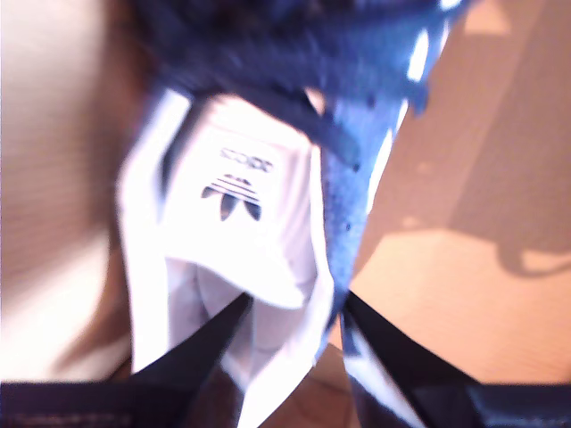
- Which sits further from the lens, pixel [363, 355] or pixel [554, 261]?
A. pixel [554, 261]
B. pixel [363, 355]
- A.
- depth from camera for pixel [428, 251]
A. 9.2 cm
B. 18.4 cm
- B.
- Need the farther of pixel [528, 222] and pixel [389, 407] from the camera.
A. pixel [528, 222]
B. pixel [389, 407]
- A.
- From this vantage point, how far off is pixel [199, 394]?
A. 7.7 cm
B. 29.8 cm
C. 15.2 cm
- A.
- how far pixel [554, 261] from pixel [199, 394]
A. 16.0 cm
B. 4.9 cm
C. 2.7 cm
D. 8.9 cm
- A.
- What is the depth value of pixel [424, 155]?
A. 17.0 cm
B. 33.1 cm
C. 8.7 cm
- A.
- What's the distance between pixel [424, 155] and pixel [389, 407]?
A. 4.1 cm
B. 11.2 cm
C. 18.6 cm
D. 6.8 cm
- B.
